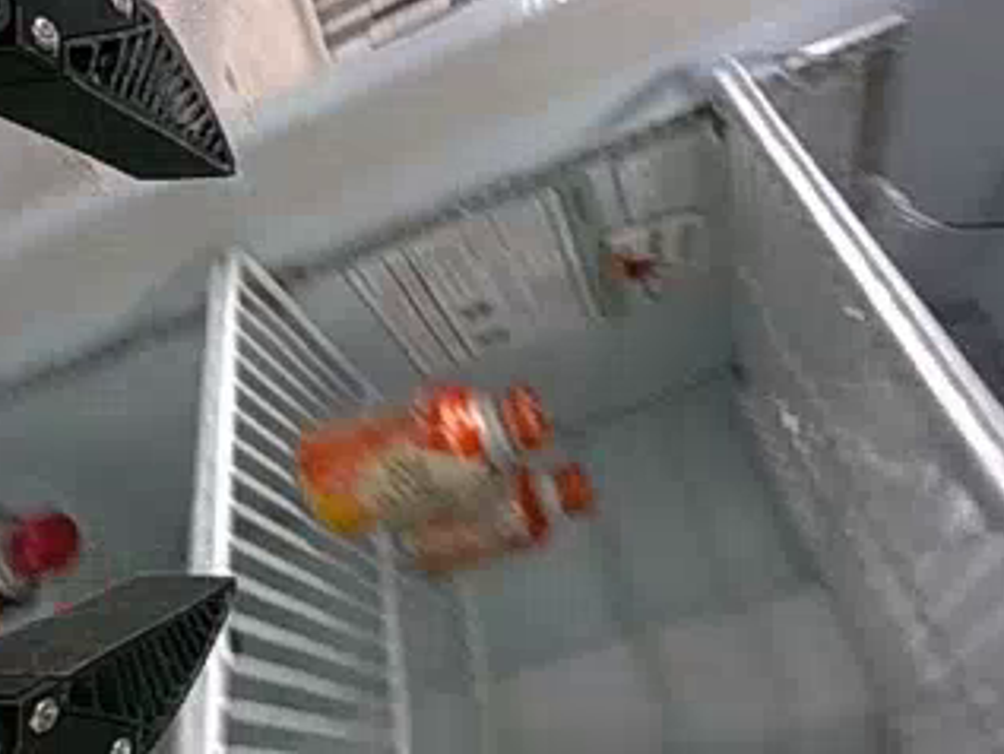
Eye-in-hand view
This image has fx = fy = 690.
Report the longest visible dimension of the bottle at (394, 467). In centimeters, please.
approx. 13.0 cm
teleop here, will the bottle at (394, 467) fit between the pads at 2 cm open? Write 1 for yes and 0 for no.
0
